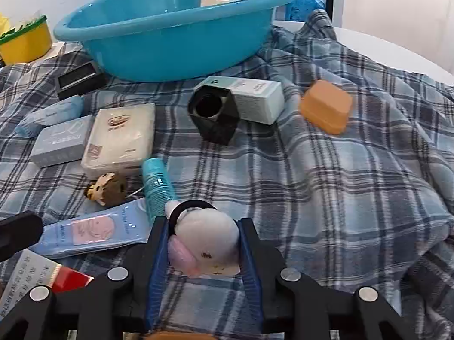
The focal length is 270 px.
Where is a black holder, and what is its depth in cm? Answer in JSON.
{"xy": [219, 126], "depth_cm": 19.8}
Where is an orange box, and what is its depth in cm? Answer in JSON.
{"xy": [326, 105], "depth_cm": 18.3}
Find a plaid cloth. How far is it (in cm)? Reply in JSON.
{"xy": [403, 204], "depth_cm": 12.6}
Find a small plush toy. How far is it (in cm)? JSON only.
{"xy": [204, 242], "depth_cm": 9.9}
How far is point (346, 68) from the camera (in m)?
0.269
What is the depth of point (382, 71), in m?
0.254
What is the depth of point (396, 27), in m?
1.072
